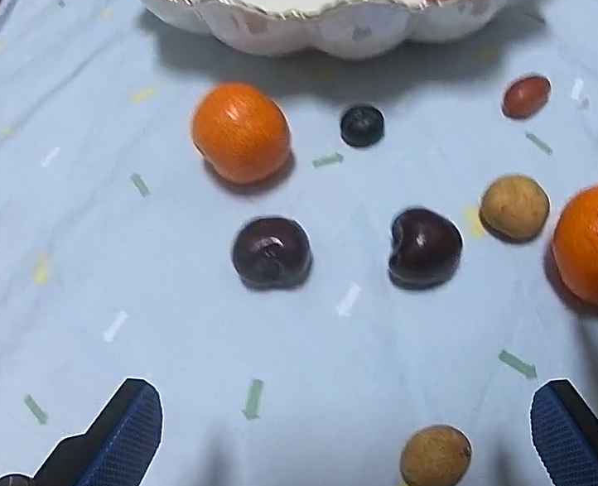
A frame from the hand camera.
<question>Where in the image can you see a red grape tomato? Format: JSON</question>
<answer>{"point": [524, 96]}</answer>
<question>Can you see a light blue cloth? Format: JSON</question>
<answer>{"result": true}</answer>
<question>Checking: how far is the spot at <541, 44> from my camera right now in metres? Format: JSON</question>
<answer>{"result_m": 0.258}</answer>
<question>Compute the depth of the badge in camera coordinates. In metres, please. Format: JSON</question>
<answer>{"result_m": null}</answer>
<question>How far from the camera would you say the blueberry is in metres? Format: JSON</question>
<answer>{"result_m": 0.230}</answer>
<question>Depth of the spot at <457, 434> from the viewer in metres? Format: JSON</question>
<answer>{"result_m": 0.150}</answer>
